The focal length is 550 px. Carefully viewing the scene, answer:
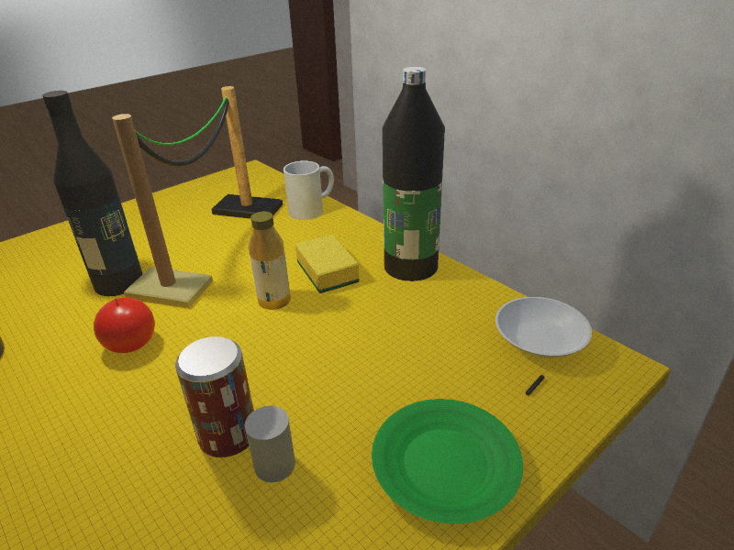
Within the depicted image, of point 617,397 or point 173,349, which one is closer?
point 617,397

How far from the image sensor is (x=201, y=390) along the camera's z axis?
541 mm

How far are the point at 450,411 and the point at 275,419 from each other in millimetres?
202

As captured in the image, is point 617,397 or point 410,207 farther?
point 410,207

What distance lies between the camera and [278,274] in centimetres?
79.2

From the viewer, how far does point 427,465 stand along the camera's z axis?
0.58 m

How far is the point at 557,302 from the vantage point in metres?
0.77

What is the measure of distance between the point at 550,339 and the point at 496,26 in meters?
0.64

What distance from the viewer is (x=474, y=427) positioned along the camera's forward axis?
0.61 m

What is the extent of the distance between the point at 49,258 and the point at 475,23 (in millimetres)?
901

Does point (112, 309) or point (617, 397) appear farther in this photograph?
point (112, 309)

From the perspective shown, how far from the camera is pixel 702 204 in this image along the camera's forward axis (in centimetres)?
89.5

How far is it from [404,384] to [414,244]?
9.28 inches

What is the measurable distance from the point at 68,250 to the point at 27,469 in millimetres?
488

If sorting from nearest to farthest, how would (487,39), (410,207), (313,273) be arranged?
(410,207) < (313,273) < (487,39)

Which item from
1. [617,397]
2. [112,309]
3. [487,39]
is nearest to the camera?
[617,397]

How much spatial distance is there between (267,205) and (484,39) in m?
0.53

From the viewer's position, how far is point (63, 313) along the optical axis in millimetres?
829

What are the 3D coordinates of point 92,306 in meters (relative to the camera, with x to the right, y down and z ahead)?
(-0.417, 0.048, 0.840)

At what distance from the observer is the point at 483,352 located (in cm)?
73.0

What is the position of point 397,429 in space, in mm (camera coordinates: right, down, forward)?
(34, 171, 612)

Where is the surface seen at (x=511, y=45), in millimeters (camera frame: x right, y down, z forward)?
(272, -432, 1041)

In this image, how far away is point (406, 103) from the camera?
73.9 centimetres
